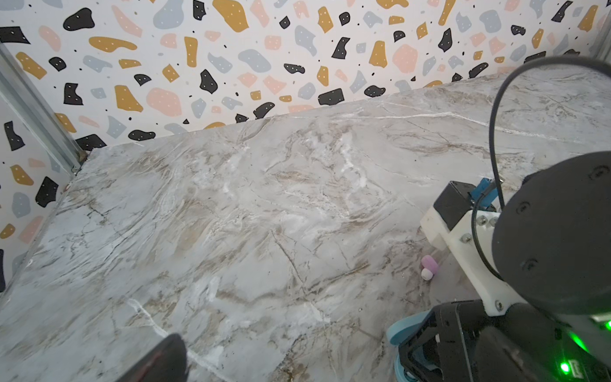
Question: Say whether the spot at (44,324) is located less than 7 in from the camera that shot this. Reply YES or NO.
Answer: NO

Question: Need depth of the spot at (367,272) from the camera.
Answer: In camera coordinates, the spot at (367,272) has a depth of 13.7 in.

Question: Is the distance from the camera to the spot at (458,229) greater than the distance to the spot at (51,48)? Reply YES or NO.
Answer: NO

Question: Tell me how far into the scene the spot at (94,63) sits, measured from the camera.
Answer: The depth of the spot at (94,63) is 21.1 in.

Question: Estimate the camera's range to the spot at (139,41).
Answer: The spot at (139,41) lies at roughly 20.6 in from the camera.

